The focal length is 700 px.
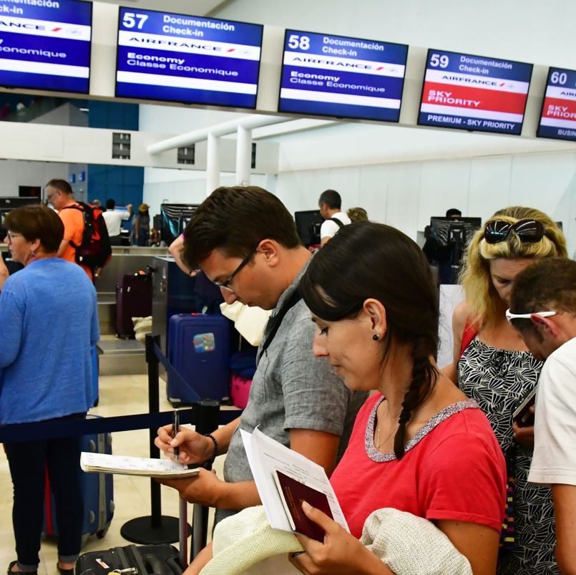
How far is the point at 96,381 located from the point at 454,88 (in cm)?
437

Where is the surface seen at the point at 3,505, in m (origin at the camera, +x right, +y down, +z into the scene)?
(-1.71, 1.31, 4.20)

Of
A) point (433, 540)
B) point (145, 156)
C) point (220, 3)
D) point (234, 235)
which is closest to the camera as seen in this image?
point (433, 540)

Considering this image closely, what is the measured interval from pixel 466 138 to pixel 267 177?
748cm

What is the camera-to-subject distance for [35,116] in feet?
84.9

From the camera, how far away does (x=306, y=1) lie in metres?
13.9

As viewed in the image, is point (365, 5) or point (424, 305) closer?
point (424, 305)

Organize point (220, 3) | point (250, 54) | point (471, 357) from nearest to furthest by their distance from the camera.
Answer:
point (471, 357) < point (250, 54) < point (220, 3)

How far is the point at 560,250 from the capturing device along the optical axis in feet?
7.36

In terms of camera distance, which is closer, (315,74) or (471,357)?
(471,357)

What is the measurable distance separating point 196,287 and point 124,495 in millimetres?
2360

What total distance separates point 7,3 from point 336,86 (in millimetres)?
2841

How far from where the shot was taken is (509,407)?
1.87 metres

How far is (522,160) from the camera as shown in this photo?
9203 mm

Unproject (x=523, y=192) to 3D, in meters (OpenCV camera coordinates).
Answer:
(3.10, -1.25, 9.16)

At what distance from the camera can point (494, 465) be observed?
1.17m

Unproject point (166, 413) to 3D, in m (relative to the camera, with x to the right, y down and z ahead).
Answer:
(-0.47, 0.49, 2.69)

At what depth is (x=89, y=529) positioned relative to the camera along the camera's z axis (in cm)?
379

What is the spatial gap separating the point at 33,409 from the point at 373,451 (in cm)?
219

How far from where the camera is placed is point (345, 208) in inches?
539

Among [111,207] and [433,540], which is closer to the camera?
[433,540]

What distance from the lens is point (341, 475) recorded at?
54.2 inches

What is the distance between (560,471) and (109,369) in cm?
664
